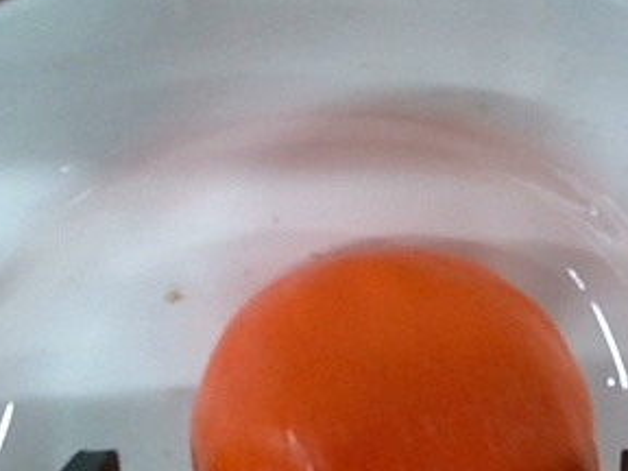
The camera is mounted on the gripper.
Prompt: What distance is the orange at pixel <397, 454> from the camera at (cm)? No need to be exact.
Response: 13 centimetres

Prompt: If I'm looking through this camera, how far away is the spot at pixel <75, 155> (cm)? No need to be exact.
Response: 15 centimetres

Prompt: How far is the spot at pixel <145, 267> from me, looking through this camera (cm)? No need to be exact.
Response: 17 centimetres

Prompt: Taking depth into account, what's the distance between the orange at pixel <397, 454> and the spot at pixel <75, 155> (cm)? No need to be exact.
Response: 7 centimetres

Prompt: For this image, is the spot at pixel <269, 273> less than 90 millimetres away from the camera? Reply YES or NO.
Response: NO

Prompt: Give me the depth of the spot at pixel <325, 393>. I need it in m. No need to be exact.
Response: 0.14 metres

